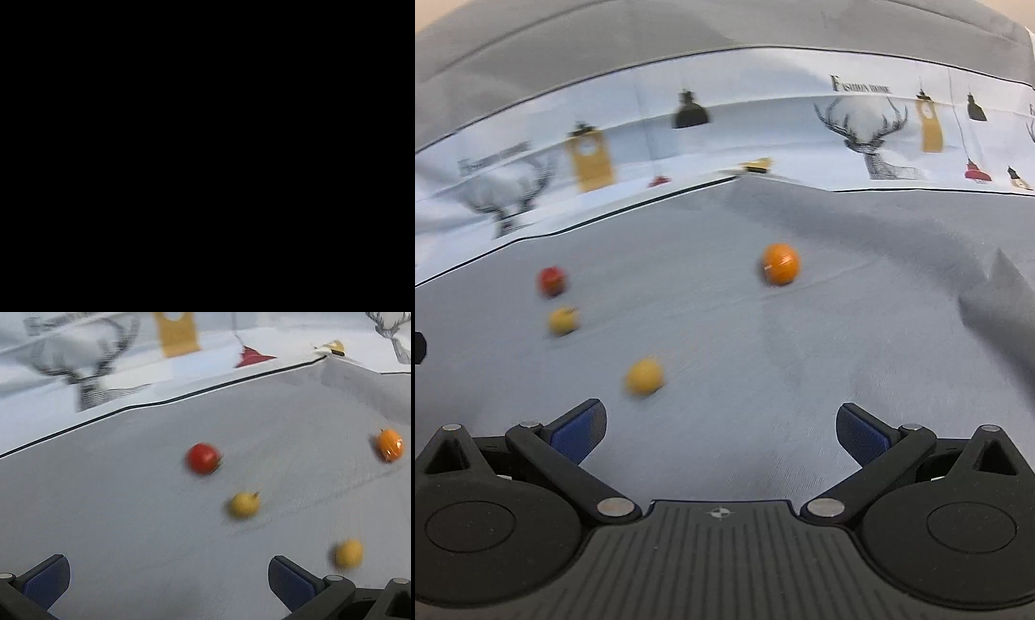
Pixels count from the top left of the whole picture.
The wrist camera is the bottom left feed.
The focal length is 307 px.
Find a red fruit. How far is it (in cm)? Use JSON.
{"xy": [202, 458], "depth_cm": 30.6}
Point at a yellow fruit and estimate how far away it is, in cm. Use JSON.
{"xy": [245, 504], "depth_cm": 27.2}
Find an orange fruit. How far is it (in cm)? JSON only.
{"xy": [390, 444], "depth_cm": 29.8}
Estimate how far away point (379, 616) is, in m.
0.06
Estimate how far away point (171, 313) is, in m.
0.41
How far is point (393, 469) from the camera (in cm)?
29.7
